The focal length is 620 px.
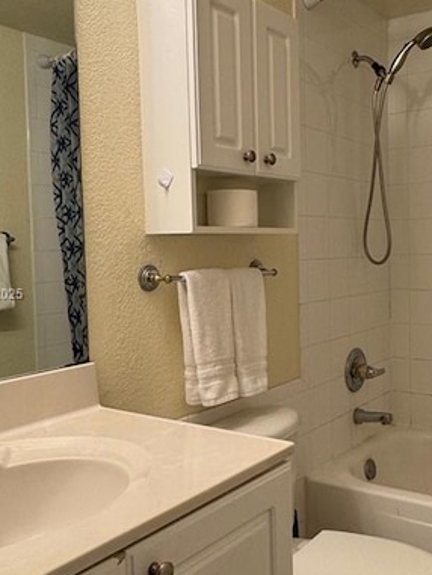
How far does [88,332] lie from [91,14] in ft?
2.42

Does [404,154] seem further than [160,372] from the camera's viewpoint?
Yes

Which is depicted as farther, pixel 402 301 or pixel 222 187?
pixel 402 301

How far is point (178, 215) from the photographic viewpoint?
1552mm

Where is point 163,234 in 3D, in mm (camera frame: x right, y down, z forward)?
(-124, -135, 1641)

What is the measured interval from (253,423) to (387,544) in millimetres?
497

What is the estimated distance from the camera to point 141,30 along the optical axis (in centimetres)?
159

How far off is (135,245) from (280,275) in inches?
24.5

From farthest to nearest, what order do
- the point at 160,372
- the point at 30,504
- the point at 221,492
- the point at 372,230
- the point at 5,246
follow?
the point at 372,230 → the point at 160,372 → the point at 5,246 → the point at 30,504 → the point at 221,492

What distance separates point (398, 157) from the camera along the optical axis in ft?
8.72

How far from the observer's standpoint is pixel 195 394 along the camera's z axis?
5.41 feet

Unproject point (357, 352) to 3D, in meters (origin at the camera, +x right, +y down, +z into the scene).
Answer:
(0.58, 0.26, 2.46)

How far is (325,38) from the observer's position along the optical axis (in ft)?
7.42

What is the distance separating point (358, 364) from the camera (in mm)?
2436

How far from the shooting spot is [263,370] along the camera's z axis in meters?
1.79

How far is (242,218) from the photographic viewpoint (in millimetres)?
1662

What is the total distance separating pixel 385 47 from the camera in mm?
2648

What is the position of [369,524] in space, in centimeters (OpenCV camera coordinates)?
(52, 81, 204)

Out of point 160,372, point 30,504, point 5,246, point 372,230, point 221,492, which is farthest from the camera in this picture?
point 372,230

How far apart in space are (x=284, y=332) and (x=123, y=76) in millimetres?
956

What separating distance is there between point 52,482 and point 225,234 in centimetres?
88

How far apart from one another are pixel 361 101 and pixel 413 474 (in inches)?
61.8
